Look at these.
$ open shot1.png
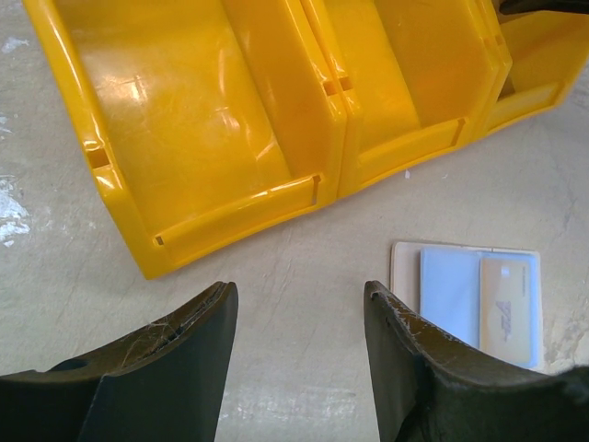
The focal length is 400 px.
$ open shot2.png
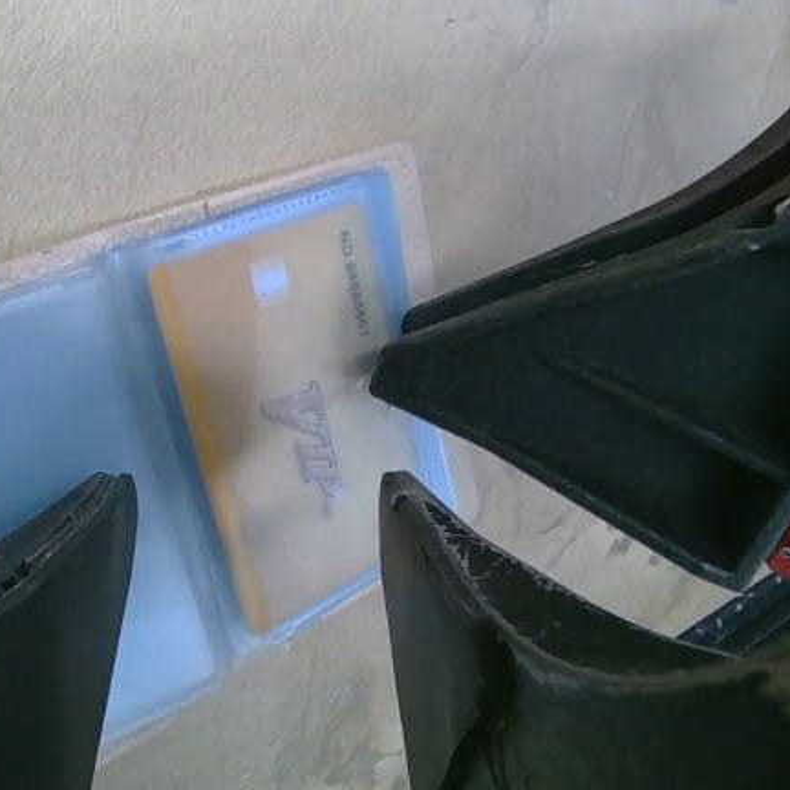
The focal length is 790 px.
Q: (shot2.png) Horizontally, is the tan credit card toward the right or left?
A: Left
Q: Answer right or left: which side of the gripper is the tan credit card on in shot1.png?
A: Right
